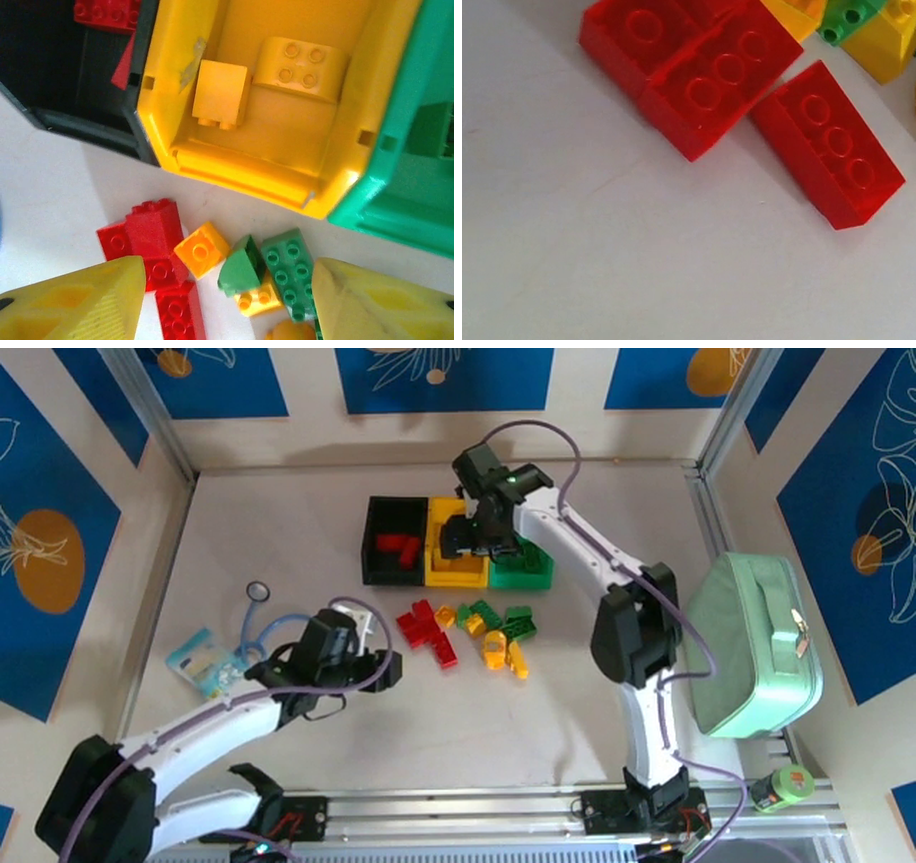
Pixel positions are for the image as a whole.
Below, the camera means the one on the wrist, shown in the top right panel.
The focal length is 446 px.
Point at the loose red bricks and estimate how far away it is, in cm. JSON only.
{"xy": [714, 78], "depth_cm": 16.3}
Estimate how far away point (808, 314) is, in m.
0.185
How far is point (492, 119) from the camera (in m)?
0.154
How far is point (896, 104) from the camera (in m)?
0.225
